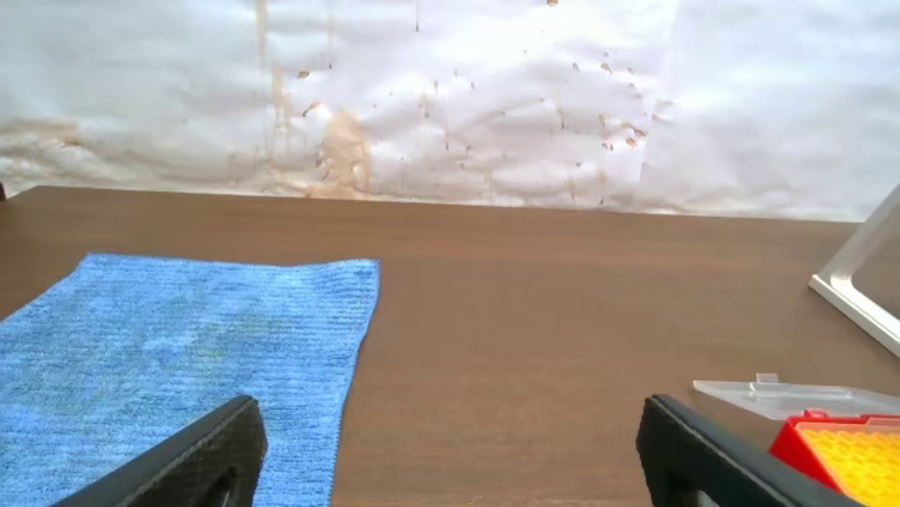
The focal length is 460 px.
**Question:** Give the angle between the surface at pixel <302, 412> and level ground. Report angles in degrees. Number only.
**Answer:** 2

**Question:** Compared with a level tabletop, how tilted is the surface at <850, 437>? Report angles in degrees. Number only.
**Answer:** 8

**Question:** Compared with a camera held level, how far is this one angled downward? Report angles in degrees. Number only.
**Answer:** 30

